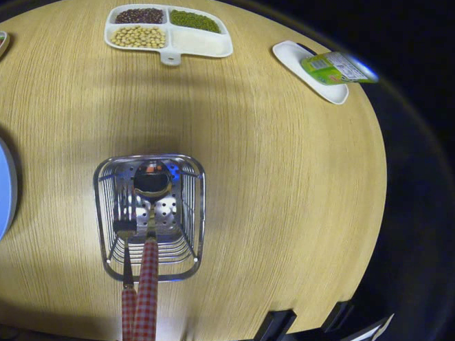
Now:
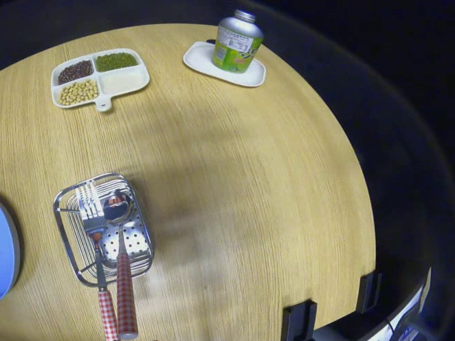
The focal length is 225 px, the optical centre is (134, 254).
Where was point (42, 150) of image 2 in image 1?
[72, 87]
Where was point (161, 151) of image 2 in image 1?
[219, 129]
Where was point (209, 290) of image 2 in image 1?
[214, 281]
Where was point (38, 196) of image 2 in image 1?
[53, 138]
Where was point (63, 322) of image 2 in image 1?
[52, 284]
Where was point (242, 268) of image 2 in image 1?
[250, 269]
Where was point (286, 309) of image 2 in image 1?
[270, 312]
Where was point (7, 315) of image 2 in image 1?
out of view
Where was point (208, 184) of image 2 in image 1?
[254, 181]
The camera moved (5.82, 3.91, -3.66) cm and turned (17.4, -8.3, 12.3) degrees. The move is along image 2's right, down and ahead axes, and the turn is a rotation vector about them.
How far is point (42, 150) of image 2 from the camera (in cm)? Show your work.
Same point in image 1: (72, 87)
Lens distortion: too large to triangulate
Depth ≈ 28.3 cm
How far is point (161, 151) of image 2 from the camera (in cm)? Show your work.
Same point in image 1: (219, 129)
Lens distortion: too large to triangulate
Depth ≈ 25.5 cm
